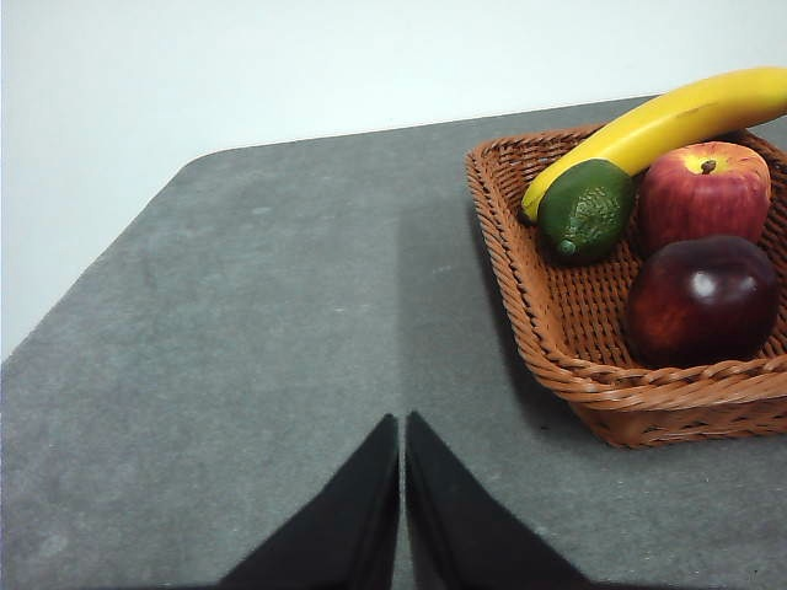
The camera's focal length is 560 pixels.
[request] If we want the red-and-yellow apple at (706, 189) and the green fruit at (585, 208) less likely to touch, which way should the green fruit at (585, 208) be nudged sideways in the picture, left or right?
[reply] Left
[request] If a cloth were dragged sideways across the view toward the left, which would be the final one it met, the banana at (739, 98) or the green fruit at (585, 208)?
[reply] The green fruit
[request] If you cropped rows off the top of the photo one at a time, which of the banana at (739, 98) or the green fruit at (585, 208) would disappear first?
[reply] The banana
